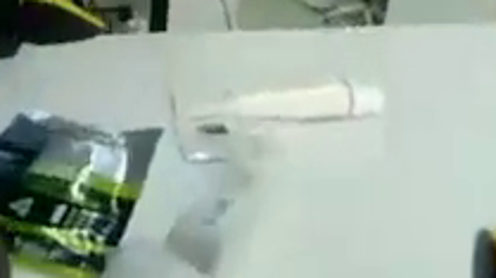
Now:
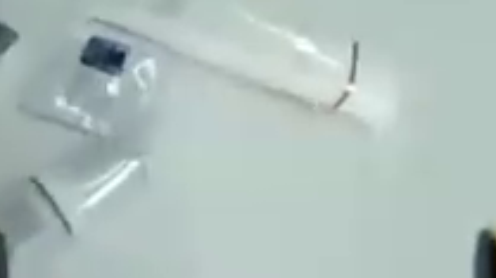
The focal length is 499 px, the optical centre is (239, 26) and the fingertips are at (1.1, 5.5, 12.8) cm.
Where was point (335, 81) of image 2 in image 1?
[345, 102]
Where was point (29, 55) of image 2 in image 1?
[173, 137]
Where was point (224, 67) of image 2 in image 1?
[280, 114]
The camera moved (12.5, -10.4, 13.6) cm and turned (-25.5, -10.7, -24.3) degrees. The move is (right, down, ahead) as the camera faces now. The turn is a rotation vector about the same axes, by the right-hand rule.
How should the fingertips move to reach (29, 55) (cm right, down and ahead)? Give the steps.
Same point in image 1: (173, 137)
Lens distortion: large, but it has little effect on this depth
Without the rotation = (173, 137) rotated by (25.5, 10.7, 24.3) degrees = (273, -100)
Shift in x = 273 - 29 = 244 px
Pixels from centre = 273 - 239 = 34 px
Depth = (focal length * move right - pixels from centre * move ahead) / shift = (499 * 12.5 - 34 * 13.6) / 244 = (6237.5 - 462.4) / 244 = 5775.1 / 244 = 23.7 cm
Right of the camera: about -10.7 cm
Down from the camera: about 1.5 cm
From the fingertips = (right, down, depth) - fingertips = (-10.7, 1.5, 23.7) - (1.1, 5.5, 12.8) = (-11.8, -4.0, 10.9) cm
If I closed now, would that point be between the fingertips? no
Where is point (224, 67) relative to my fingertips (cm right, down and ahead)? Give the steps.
Same point in image 1: (280, 114)
Lens distortion: small
Without the rotation = (280, 114) rotated by (25.5, 10.7, 24.3) degrees = (383, -76)
Shift in x = 383 - 224 = 159 px
Pixels from centre = 383 - 239 = 144 px
Depth = (focal length * move right - pixels from centre * move ahead) / shift = (499 * 12.5 - 144 * 13.6) / 159 = (6237.5 - 1958.4) / 159 = 4279.1 / 159 = 26.9 cm
Right of the camera = (x - centre x) * depth / focal length = (224 - 239) * 26.9 / 499 = -0.8 cm
Down from the camera = (y - centre y) * depth / focal length = (67 - 26) * 26.9 / 499 = 2.2 cm
From the fingertips = (right, down, depth) - fingertips = (-0.8, 2.2, 26.9) - (1.1, 5.5, 12.8) = (-1.9, -3.3, 14.1) cm
If I closed now, would that point be between the fingertips? no
